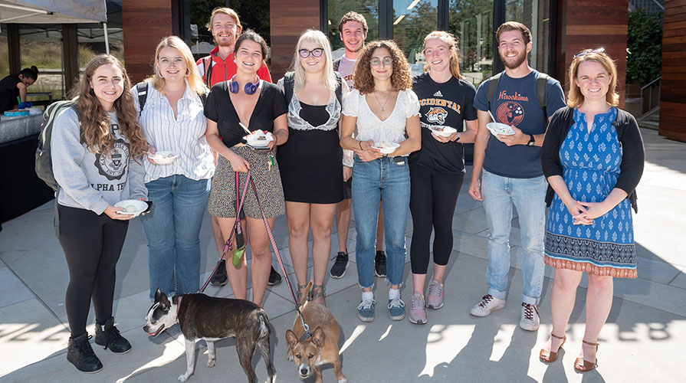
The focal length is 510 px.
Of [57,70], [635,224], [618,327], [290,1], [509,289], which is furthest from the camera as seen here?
[57,70]

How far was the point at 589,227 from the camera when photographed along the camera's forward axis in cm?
301

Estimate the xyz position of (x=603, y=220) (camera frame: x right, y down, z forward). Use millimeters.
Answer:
(1511, 167, 2982)

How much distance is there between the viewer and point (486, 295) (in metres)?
4.06

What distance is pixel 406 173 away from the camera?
3.72 meters

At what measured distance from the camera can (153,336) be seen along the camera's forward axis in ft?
11.9

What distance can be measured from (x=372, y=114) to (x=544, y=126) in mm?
1208

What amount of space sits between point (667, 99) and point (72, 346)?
15.1 metres

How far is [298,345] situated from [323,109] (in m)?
1.66

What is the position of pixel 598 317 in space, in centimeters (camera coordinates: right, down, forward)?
(155, 76, 312)

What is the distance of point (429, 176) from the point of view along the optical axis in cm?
380

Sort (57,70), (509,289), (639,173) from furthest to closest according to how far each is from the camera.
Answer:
1. (57,70)
2. (509,289)
3. (639,173)

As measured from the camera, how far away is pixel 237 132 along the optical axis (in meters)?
3.49

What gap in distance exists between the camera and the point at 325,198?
3.76 meters

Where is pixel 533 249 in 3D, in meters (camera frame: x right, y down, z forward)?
(1.37, 0.41, 3.69)

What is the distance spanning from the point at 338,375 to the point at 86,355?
5.19ft

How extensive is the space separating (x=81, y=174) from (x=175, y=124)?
70 centimetres

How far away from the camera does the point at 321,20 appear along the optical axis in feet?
31.7

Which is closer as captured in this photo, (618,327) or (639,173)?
(639,173)

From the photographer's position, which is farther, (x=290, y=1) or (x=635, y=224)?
(x=290, y=1)

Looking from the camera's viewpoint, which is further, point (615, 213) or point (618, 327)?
point (618, 327)

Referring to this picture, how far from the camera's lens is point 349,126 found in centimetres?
370

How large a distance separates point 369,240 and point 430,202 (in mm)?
534
